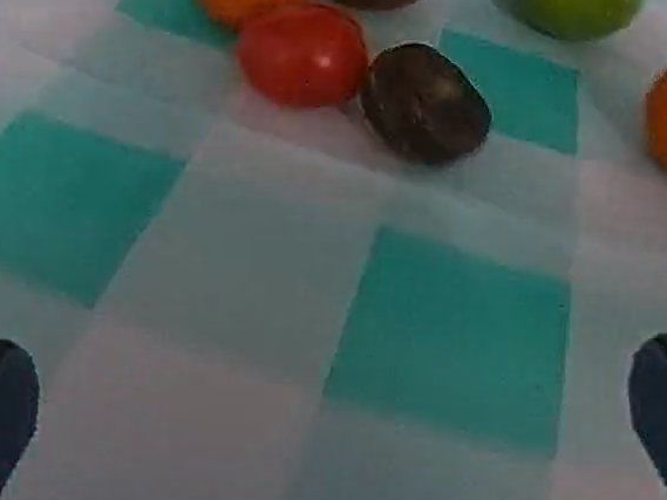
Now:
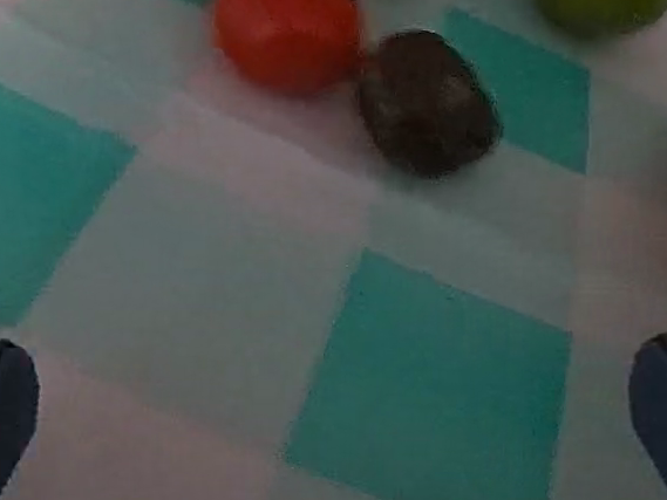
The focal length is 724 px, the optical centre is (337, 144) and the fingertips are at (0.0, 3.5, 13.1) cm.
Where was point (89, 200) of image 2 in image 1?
[148, 207]
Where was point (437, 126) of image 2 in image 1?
[437, 125]
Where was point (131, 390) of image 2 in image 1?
[189, 352]
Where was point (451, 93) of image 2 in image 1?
[447, 95]
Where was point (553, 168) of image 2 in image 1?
[547, 151]
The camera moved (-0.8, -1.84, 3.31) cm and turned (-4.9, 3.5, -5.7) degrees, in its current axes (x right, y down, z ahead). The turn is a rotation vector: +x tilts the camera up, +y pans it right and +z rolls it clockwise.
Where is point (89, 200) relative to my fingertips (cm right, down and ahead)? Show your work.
Same point in image 1: (148, 207)
Lens distortion: small
With the camera's turn undone = (148, 207) rotated by (4.9, -3.5, 5.7) degrees = (98, 124)
Parallax in y = 124 - 200 = -76 px
Pixels from centre = 124 - 144 = -20 px
Depth = (focal length * move down - pixels from centre * move ahead) / parallax = (724 * (-1.84) - (-20) * 3.31) / (-76) = (-1332.16 - (-66.2)) / (-76) = -1265.96 / (-76) = 16.7 cm
Right of the camera ~ -6.0 cm
Down from the camera ~ 1.4 cm
From the fingertips = (right, down, depth) - fingertips = (-6.0, 1.4, 16.7) - (0.0, 3.5, 13.1) = (-6.0, -2.1, 3.6) cm
If I closed now, would that point be between the fingertips? no
